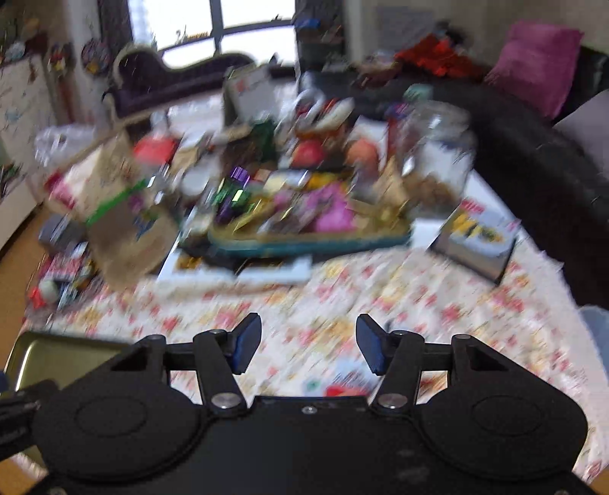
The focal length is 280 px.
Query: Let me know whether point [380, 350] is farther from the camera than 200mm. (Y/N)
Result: N
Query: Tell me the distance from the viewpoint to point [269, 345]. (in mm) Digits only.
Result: 313
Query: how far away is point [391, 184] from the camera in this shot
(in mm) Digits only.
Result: 437
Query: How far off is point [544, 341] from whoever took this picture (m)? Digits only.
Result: 0.261
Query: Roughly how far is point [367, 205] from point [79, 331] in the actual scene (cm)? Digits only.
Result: 49.0
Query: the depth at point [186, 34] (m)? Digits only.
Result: 1.910
